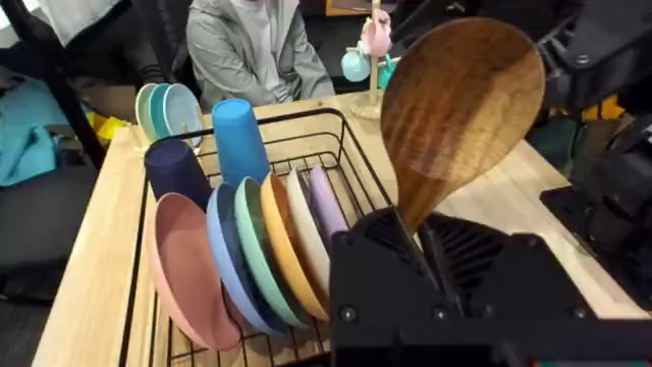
Relative to the camera, the dark brown wooden spoon at pixel [458, 102] sits at a depth of 16.9cm.
By my estimate, point [127, 106] is 171.8cm from the camera.
Of the two, point [264, 29] and point [368, 49], the one nearest the camera is point [368, 49].
Measured from the camera, point [615, 37] is 17.2cm away.
In the depth comparison of point [323, 100] and point [591, 142], the closer one is point [323, 100].
In this image, the depth of point [603, 67] is roughly 17.5cm.
